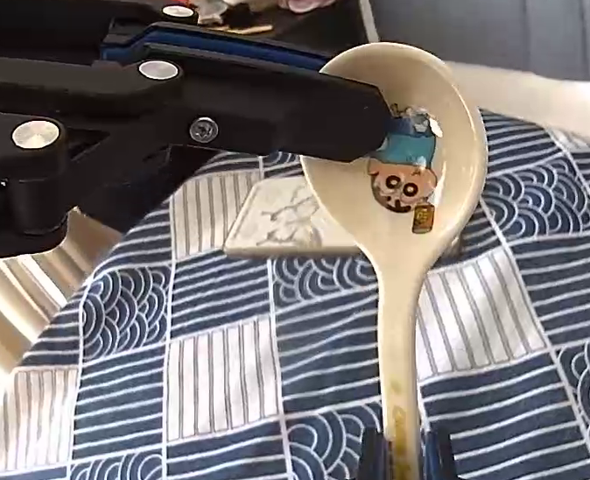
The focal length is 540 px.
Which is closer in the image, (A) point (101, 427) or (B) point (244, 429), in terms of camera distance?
(B) point (244, 429)

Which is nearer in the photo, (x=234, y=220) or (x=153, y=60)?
(x=153, y=60)

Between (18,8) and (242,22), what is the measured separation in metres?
0.469

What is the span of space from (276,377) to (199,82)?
22.9 cm

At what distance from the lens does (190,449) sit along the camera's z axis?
0.928 ft

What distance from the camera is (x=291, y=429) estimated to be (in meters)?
0.272

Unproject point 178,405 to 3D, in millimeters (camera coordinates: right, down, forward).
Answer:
(-72, 96, 307)

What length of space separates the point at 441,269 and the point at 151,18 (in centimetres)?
24.7

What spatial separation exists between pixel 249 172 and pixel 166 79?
1.154 feet

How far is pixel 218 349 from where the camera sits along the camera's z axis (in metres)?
0.327

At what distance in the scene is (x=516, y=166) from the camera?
359 millimetres

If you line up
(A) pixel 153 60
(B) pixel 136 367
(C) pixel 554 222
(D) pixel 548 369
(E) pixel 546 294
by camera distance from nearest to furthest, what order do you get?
(A) pixel 153 60 → (D) pixel 548 369 → (E) pixel 546 294 → (C) pixel 554 222 → (B) pixel 136 367

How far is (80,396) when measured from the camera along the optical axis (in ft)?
1.103

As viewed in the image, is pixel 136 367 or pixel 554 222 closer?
pixel 554 222

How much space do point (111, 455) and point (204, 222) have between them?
0.616 feet

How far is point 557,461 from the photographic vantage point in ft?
0.695

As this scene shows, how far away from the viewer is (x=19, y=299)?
90.9 centimetres

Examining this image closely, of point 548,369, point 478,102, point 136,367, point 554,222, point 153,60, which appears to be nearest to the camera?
point 153,60

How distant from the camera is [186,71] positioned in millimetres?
98

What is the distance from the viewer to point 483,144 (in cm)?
10.8

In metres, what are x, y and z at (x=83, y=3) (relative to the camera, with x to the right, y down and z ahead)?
(-0.050, -0.054, 0.108)

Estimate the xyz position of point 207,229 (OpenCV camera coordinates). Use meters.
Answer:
(-0.067, -0.008, 0.409)
